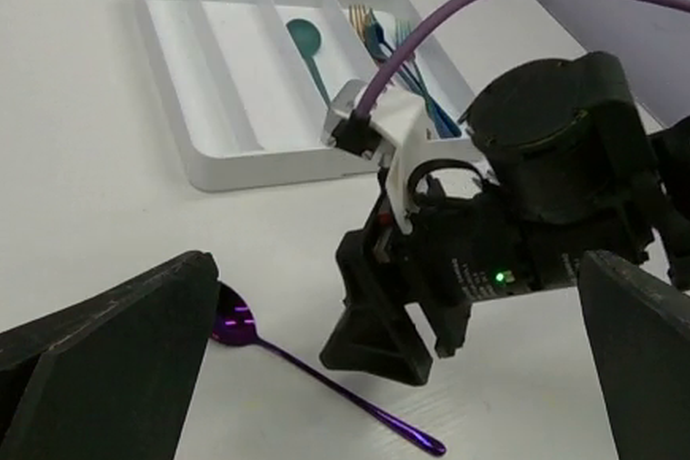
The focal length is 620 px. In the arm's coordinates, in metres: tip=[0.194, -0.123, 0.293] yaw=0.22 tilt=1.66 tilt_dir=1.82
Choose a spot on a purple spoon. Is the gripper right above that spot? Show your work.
Purple spoon: at (233, 329)
Where the gripper would land: below the picture
Offset right in the picture ≈ -0.029 m
Offset up in the picture ≈ 0.142 m
Picture right, in the arm's axes = (cos(yaw), sin(yaw)) = (cos(0.22), sin(0.22)) = (0.976, 0.218)
Picture up, in the arm's axes = (-sin(yaw), cos(yaw)) = (-0.218, 0.976)
Move = offset right · picture right + offset up · picture up = -0.029 · (0.976, 0.218) + 0.142 · (-0.218, 0.976) = (-0.059, 0.132) m
New position = tip + move = (0.194, -0.123) + (-0.059, 0.132) = (0.135, 0.009) m
Length of the move = √((-0.059)² + 0.132²) = 0.145 m
Lined up (within 0.02 m)? 0.145 ≥ 0.02, so no
